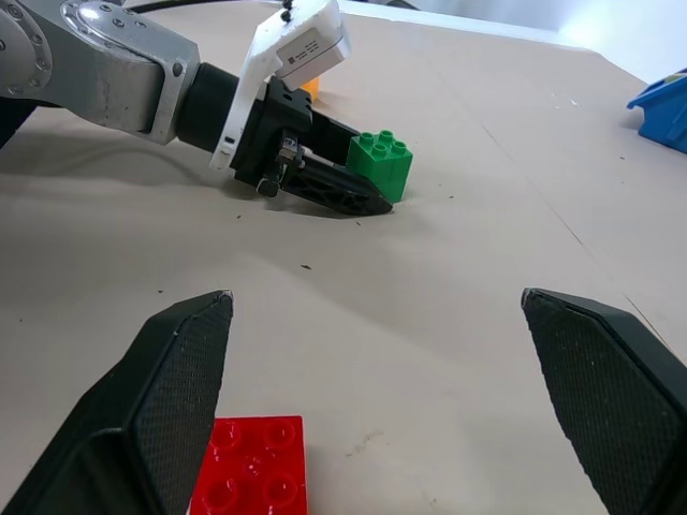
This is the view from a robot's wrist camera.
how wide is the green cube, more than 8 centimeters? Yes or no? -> no
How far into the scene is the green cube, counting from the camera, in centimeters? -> 26.4 centimeters
